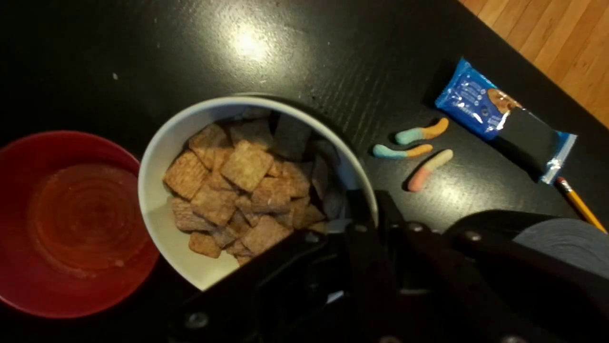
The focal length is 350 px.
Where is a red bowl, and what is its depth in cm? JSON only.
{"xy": [81, 224], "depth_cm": 27.1}
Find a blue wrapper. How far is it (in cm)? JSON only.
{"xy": [485, 105], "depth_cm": 32.3}
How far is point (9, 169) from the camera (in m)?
0.23
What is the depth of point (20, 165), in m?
0.23
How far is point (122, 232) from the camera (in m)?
0.28
